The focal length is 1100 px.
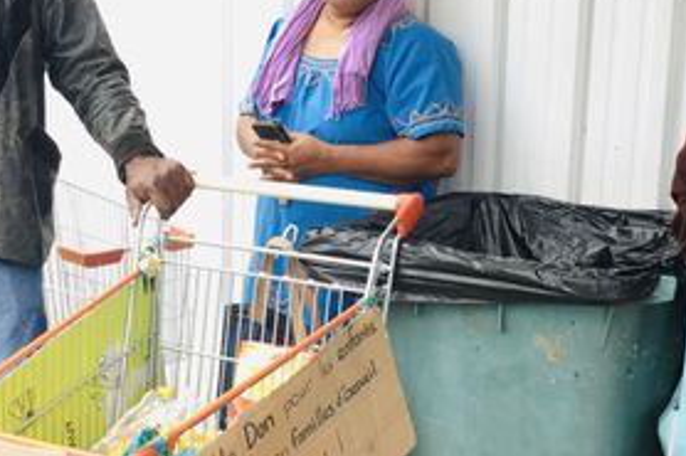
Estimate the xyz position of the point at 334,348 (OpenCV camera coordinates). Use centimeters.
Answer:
(-2, 23, 210)

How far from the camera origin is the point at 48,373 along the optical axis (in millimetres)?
2231

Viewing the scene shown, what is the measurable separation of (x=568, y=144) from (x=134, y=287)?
122 centimetres

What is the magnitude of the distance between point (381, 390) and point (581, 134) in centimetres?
104

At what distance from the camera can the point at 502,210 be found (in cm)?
274

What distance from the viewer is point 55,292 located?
131 inches

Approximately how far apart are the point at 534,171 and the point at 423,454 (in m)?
0.91

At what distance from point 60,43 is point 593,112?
54.8 inches

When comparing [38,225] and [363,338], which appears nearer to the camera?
[363,338]

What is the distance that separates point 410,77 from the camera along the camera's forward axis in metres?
2.87

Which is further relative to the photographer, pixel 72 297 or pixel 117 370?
pixel 72 297

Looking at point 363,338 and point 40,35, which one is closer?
point 363,338

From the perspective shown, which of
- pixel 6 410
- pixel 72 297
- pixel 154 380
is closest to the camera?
pixel 6 410

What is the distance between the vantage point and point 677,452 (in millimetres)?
2308

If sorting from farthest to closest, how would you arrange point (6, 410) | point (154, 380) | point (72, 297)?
point (72, 297)
point (154, 380)
point (6, 410)

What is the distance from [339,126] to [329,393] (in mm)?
994

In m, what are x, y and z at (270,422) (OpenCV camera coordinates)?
(-0.13, 0.34, 1.93)

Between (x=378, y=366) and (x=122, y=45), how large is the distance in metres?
2.11

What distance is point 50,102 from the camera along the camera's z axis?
4438 mm

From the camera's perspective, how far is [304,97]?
300 centimetres

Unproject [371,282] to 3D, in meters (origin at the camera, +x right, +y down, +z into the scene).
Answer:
(0.06, 0.11, 2.26)

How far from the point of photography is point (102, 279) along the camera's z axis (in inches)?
126

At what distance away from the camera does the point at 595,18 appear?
111 inches
